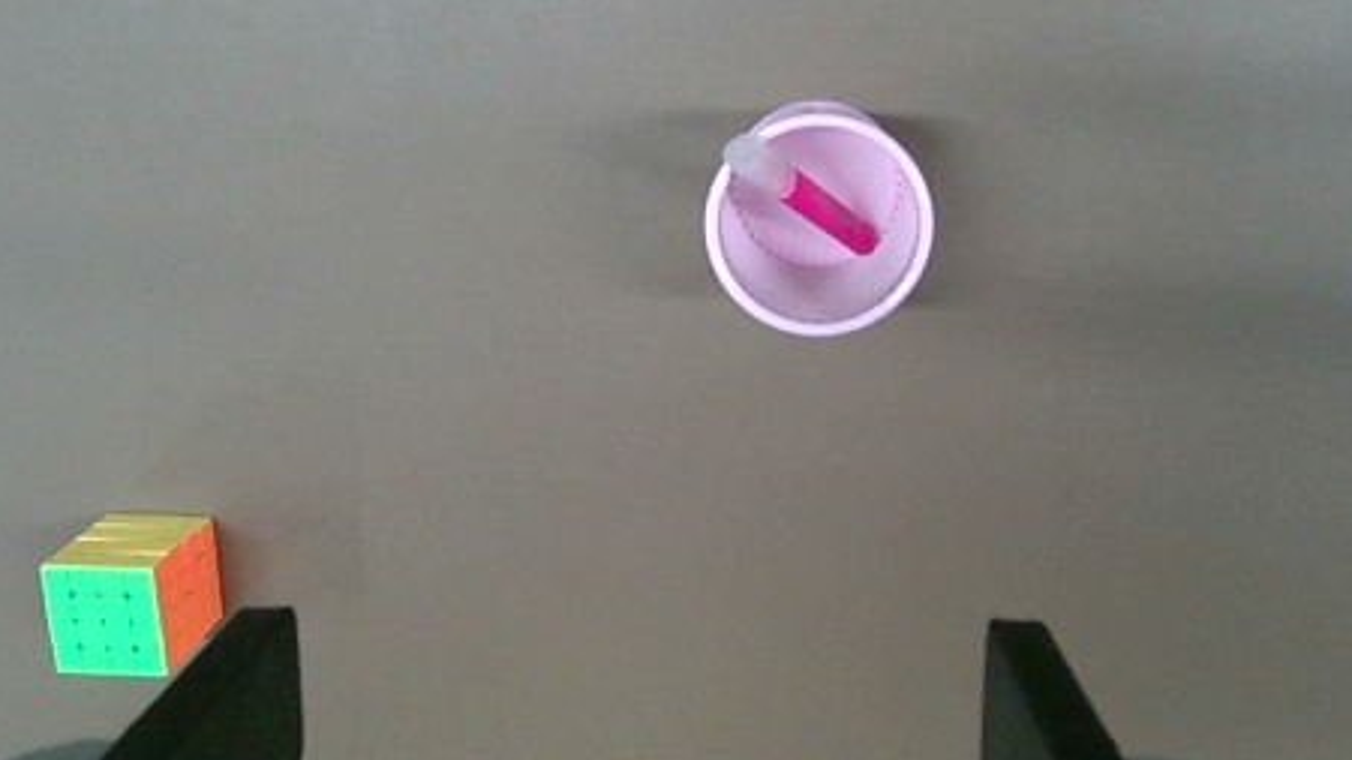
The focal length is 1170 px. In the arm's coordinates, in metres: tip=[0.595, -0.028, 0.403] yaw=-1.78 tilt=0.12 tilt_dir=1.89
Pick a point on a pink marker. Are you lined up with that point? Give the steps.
Pink marker: pixel (755, 160)
Spot straight below the gripper: (777, 255)
Error right in the picture: about -0.003 m
Error up in the picture: about 0.053 m
Picture right, in the arm's axes = (cos(yaw), sin(yaw)) = (cos(-1.78), sin(-1.78)) = (-0.208, -0.978)
Picture up, in the arm's axes = (-sin(yaw), cos(yaw)) = (0.978, -0.208)
Move = error right * picture right + error up * picture up = -0.003 * (-0.208, -0.978) + 0.053 * (0.978, -0.208) = (0.052, -0.008) m
Goal = tip + move = (0.595, -0.028) + (0.052, -0.008) = (0.647, -0.036) m
Distance to move = sqrt(0.052^2 + (-0.008)^2) = 0.053 m
Lined up (within 0.02 m)? 0.053 >= 0.02, so no
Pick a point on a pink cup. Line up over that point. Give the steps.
Pink cup: pixel (782, 265)
Spot straight below the gripper: (777, 255)
Error right in the picture: about 0.002 m
Error up in the picture: about -0.005 m
Picture right, in the arm's axes = (cos(yaw), sin(yaw)) = (cos(-1.78), sin(-1.78)) = (-0.208, -0.978)
Picture up, in the arm's axes = (-sin(yaw), cos(yaw)) = (0.978, -0.208)
Move = error right * picture right + error up * picture up = 0.002 * (-0.208, -0.978) + (-0.005) * (0.978, -0.208) = (-0.005, -0.001) m
Goal = tip + move = (0.595, -0.028) + (-0.005, -0.001) = (0.590, -0.029) m
Distance to move = sqrt((-0.005)^2 + (-0.001)^2) = 0.005 m
Lined up to begin with (within 0.02 m)? 0.005 < 0.02, so yes
